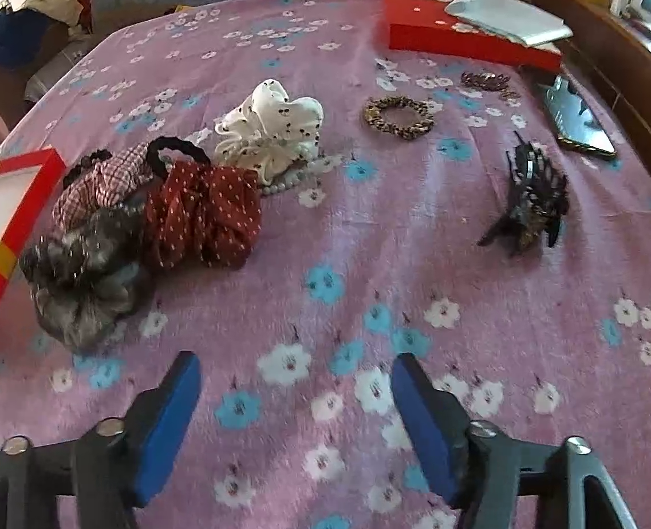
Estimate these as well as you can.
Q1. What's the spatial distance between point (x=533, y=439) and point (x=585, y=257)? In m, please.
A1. 0.137 metres.

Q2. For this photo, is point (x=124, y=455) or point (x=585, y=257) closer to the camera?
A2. Point (x=124, y=455).

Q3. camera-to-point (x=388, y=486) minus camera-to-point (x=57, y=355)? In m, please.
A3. -0.041 metres.

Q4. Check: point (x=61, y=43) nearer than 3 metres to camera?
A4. Yes.

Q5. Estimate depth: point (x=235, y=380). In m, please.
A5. 0.180 metres.

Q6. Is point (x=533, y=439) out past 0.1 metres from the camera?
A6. Yes.

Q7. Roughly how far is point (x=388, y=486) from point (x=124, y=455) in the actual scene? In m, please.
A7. 0.134 metres.

